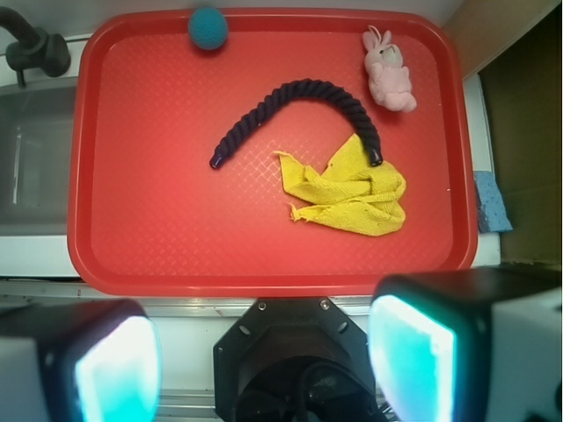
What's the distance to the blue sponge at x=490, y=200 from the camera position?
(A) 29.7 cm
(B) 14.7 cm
A
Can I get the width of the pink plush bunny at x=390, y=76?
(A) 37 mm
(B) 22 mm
A
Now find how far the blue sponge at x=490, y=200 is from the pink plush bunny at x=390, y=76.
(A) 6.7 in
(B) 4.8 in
A
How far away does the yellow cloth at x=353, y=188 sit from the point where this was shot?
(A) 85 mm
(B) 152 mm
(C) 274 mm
C
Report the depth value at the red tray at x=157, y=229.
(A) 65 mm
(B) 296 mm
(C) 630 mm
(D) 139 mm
B
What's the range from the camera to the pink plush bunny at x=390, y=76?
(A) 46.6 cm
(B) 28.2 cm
B
